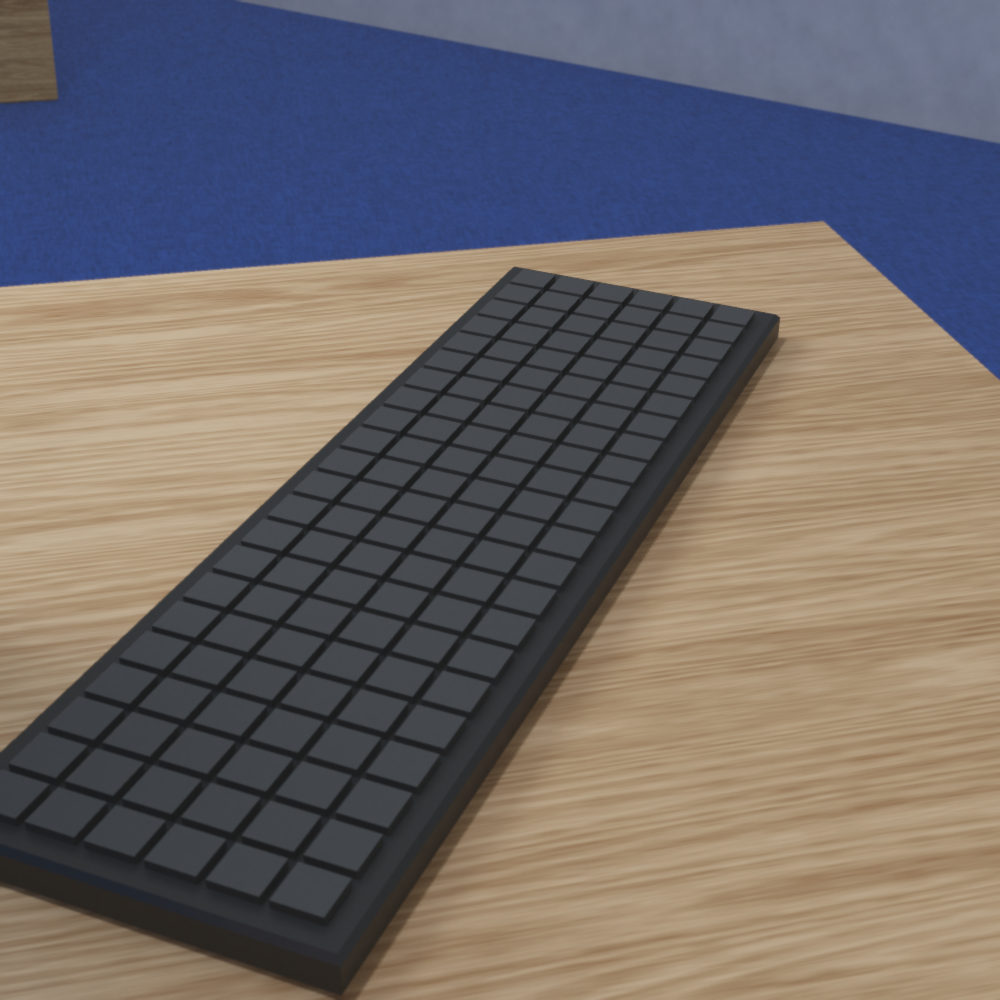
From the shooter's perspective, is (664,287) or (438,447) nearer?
(438,447)

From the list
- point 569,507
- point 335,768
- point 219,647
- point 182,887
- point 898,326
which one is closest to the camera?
point 182,887

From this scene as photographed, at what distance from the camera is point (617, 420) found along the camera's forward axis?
0.698 meters

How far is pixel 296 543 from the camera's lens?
62.0 cm

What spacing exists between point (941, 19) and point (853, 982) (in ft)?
9.798

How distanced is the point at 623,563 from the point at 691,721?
3.36 inches

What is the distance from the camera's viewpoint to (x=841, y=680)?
1.905 ft

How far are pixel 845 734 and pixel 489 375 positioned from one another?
0.241m

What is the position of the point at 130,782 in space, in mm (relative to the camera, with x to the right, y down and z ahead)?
(-105, 80, 505)

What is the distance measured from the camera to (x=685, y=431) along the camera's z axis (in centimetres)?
69.7

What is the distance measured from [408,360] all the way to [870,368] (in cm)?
20.3

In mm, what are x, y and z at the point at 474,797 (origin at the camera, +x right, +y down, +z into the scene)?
(-8, 88, 526)

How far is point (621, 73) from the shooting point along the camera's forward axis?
3555mm

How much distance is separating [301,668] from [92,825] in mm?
89

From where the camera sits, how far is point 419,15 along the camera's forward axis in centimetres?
373.9

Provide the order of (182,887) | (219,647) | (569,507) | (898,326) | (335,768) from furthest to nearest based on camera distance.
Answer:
(898,326) > (569,507) > (219,647) > (335,768) > (182,887)

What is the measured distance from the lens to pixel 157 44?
365.6 centimetres

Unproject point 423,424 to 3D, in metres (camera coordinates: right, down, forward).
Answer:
(-0.030, -0.029, 0.691)

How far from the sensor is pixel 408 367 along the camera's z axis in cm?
74.1

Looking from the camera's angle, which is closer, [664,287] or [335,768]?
[335,768]

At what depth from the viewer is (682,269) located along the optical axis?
0.872m

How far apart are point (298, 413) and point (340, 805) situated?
0.871ft

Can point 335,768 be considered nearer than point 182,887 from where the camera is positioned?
No
